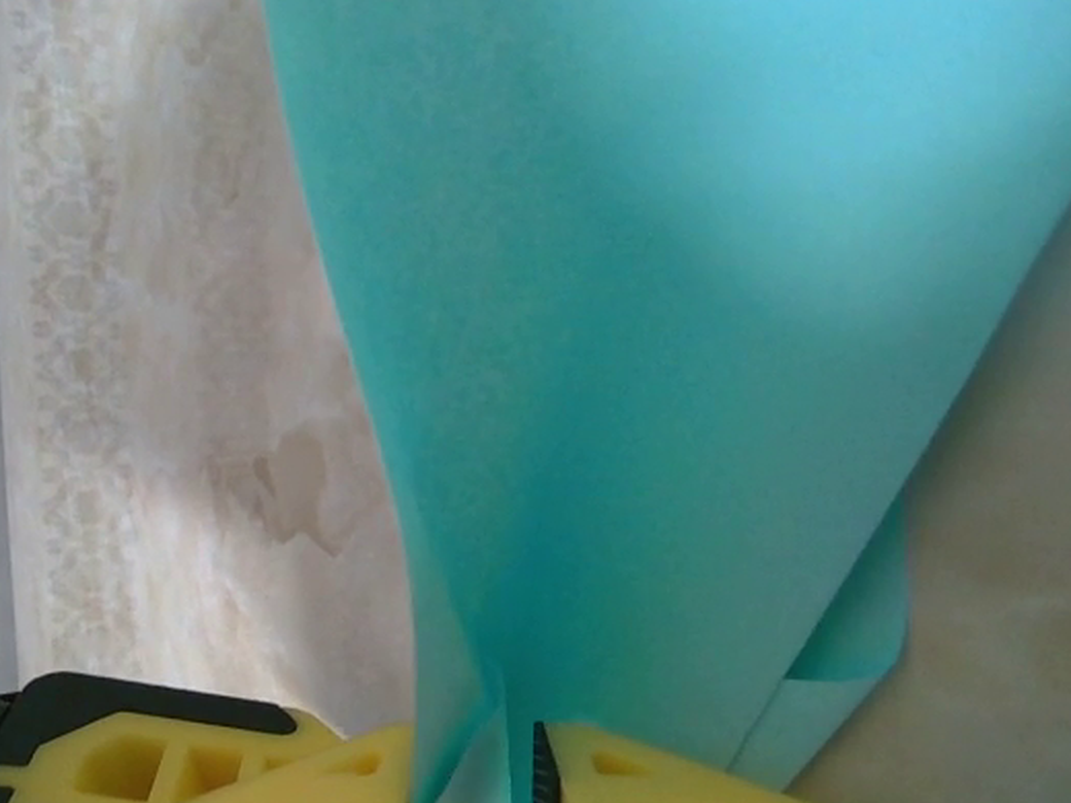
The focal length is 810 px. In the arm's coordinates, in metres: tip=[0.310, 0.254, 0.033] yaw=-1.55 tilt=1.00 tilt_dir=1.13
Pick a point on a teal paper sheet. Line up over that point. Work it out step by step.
Teal paper sheet: at (682, 229)
Where the gripper would land: (489, 761)
Offset right in the picture ≈ 0.017 m
Offset up in the picture ≈ 0.060 m
Picture right, in the arm's axes = (cos(yaw), sin(yaw)) = (cos(-1.55), sin(-1.55)) = (0.021, -1.000)
Picture up, in the arm's axes = (-sin(yaw), cos(yaw)) = (1.000, 0.021)
Move = offset right × picture right + offset up × picture up = 0.017 × (0.021, -1.000) + 0.060 × (1.000, 0.021) = (0.060, -0.016) m
Target = tip + move = (0.310, 0.254) + (0.060, -0.016) = (0.370, 0.238) m
Length of the move = √(0.060² + (-0.016)²) = 0.062 m
Lined up to begin with (within 0.02 m)? 0.062 ≥ 0.02, so no
